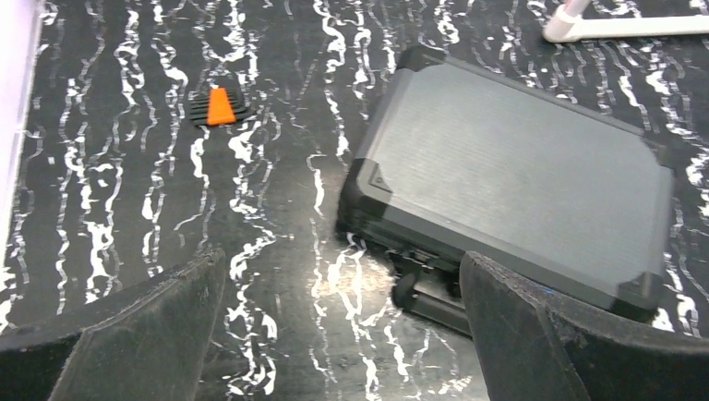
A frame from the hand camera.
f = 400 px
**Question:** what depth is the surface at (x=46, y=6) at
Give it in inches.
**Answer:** About 21.3 inches.

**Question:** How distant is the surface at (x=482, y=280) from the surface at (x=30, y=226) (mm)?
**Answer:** Just about 503 millimeters.

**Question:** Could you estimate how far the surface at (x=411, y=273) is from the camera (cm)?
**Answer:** Roughly 43.3 centimeters.

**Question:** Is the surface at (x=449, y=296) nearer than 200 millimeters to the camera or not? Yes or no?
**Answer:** No.

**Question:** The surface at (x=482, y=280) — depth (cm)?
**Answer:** It's about 12.8 centimeters away.

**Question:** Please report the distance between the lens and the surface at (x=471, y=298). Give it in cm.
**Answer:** Roughly 13.9 centimeters.

